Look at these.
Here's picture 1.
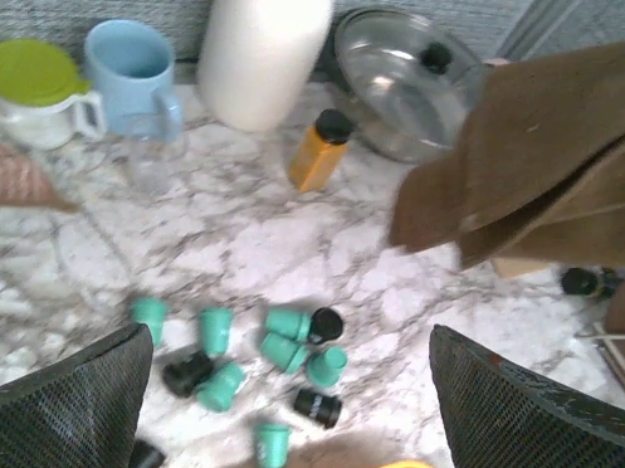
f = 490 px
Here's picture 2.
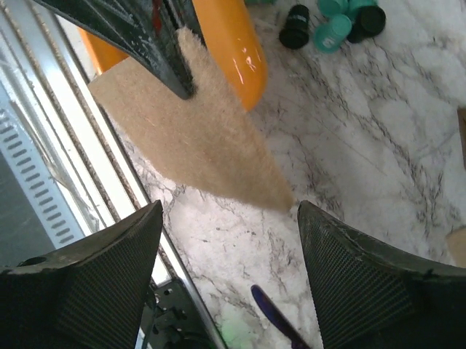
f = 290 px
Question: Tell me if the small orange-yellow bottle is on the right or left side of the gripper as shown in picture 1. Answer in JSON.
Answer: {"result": "right"}

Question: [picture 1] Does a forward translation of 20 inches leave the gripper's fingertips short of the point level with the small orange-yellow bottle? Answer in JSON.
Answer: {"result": false}

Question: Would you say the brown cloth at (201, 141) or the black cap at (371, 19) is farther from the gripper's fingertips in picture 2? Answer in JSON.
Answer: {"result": "black cap"}

